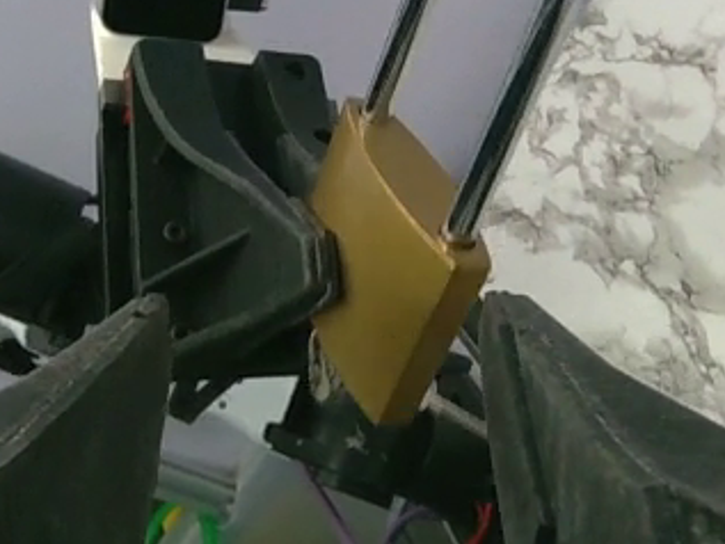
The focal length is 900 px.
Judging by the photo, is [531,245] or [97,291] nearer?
[97,291]

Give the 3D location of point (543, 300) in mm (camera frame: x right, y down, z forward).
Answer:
(125, 19, 625)

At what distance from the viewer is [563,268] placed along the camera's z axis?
0.622 m

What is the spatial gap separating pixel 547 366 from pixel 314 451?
415mm

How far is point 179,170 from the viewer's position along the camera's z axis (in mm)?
256

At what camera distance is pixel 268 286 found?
8.12 inches

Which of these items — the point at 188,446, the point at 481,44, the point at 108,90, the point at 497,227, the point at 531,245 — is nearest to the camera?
the point at 108,90

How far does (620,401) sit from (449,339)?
7.9 centimetres

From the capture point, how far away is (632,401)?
9.7 cm

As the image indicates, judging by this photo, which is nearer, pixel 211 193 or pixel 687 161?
pixel 211 193

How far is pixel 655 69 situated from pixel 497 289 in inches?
7.69

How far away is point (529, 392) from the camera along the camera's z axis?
11.4cm

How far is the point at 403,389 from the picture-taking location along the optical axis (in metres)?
0.181

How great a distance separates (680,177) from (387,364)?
0.437 meters

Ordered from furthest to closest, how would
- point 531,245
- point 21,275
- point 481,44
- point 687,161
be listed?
point 481,44
point 531,245
point 687,161
point 21,275

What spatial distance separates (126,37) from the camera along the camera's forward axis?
0.950 feet

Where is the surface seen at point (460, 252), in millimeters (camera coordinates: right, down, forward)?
(18, -4, 165)

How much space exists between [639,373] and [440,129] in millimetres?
347

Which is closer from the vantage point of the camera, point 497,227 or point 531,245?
point 531,245

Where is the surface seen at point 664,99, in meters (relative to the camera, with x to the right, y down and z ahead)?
(0.207, -0.118, 0.605)

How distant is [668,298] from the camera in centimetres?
53.1

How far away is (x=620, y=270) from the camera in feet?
1.881

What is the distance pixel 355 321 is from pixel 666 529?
0.409ft
